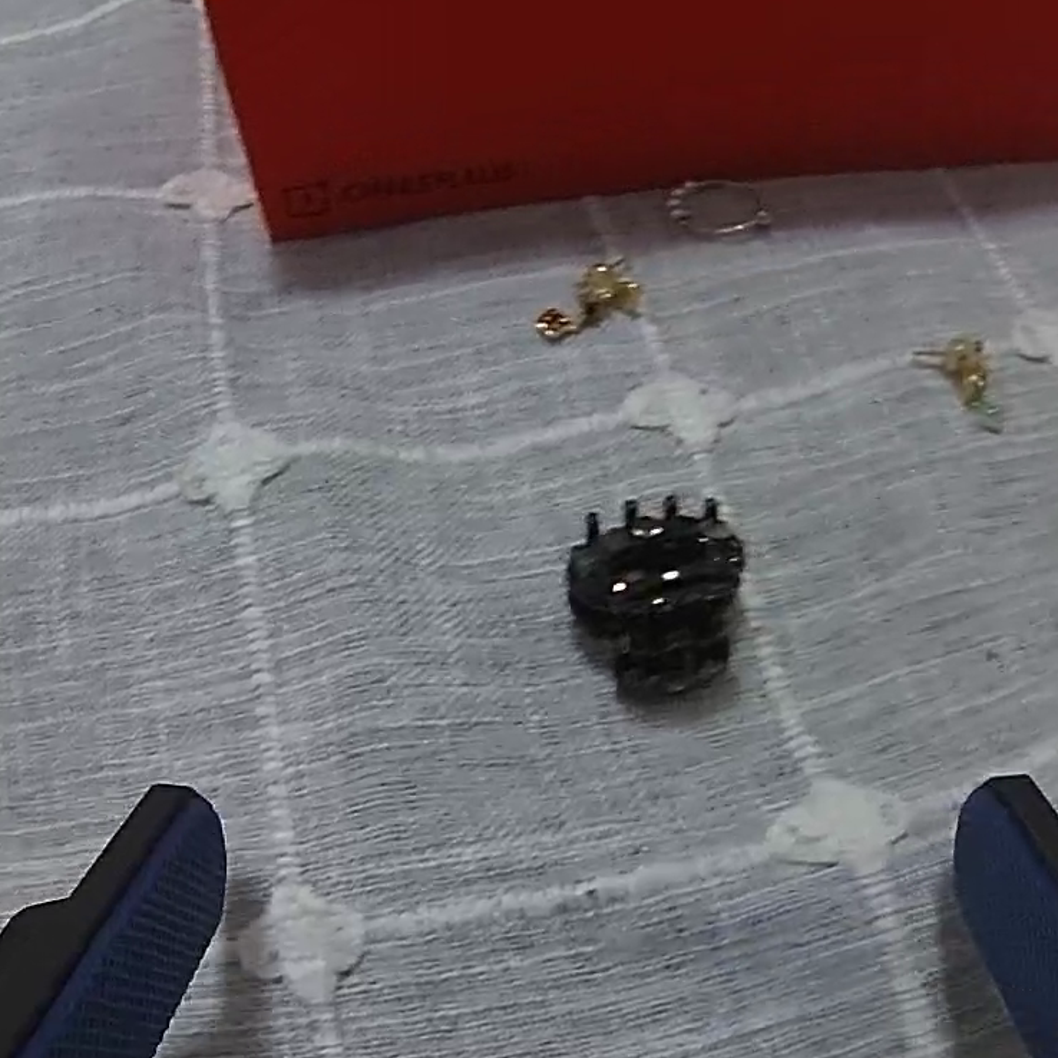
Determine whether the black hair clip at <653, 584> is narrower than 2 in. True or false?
True
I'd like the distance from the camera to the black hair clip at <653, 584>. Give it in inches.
5.3 in
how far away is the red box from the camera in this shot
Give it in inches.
6.5 in
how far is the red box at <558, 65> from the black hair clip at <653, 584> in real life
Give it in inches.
3.5 in
